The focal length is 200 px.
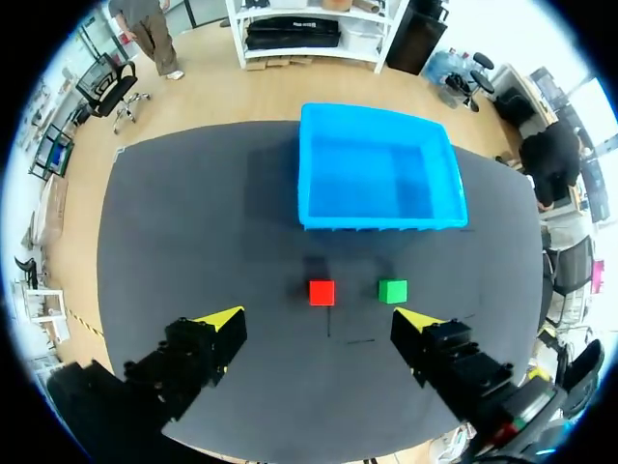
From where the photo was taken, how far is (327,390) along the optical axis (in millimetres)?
245

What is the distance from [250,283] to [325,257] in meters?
0.11

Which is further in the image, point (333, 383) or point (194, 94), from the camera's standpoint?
point (194, 94)

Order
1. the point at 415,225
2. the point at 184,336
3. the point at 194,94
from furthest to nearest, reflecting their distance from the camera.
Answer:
the point at 194,94 → the point at 415,225 → the point at 184,336

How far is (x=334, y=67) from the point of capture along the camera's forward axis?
1.21 m

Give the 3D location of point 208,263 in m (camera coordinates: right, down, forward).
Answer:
(-0.156, 0.038, 0.256)

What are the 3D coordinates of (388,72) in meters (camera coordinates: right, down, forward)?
(0.605, -1.406, 1.251)

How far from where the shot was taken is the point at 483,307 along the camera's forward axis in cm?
28.4

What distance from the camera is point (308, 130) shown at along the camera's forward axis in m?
0.22

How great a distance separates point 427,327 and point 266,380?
278 mm

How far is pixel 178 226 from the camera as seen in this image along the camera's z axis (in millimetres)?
258

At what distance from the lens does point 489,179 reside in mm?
328

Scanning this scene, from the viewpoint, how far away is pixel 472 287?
28.7 cm

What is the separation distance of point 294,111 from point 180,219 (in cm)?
115.9

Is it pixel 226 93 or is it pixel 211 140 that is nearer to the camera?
pixel 211 140

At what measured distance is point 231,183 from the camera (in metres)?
0.28

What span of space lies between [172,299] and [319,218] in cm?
25.2

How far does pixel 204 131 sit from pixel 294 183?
0.666 feet

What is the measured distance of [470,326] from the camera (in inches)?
10.91

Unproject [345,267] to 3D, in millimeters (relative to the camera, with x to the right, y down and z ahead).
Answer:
(37, 42, 274)

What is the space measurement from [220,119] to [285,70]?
0.65m

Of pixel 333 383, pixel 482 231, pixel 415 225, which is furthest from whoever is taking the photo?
pixel 482 231

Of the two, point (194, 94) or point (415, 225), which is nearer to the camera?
point (415, 225)
